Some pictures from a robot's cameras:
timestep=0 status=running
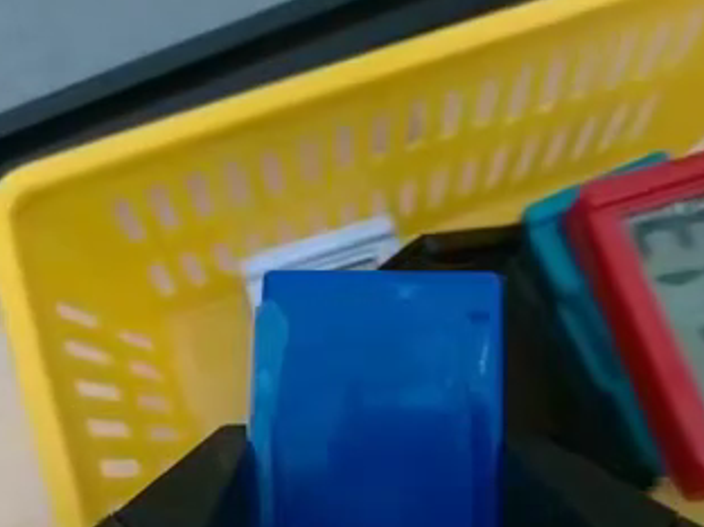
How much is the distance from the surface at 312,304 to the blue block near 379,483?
2.5 cm.
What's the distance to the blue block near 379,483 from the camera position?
8.9 cm.
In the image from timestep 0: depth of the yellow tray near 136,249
13.7 cm.
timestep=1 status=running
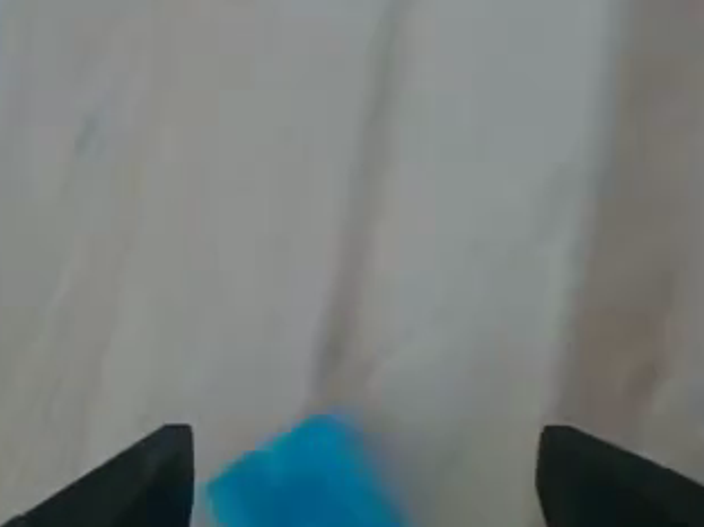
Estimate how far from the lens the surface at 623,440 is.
13.3 cm.
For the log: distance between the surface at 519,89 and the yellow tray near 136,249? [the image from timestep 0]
7.6 cm.
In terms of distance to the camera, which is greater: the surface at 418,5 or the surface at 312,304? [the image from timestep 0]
The surface at 418,5.
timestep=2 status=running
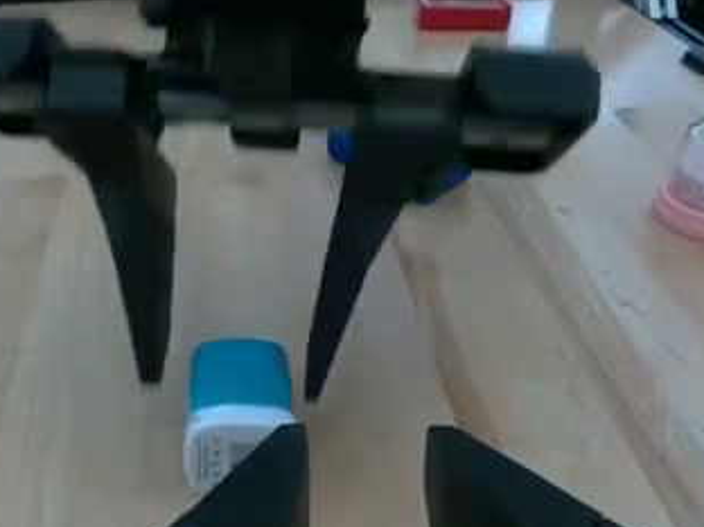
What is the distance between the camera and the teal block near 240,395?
18.4 cm.
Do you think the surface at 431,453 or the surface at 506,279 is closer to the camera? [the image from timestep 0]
The surface at 431,453.
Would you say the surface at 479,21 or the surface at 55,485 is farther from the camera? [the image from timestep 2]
The surface at 479,21.
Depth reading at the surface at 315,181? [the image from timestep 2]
33.8 cm.
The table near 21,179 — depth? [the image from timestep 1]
16.1 cm.
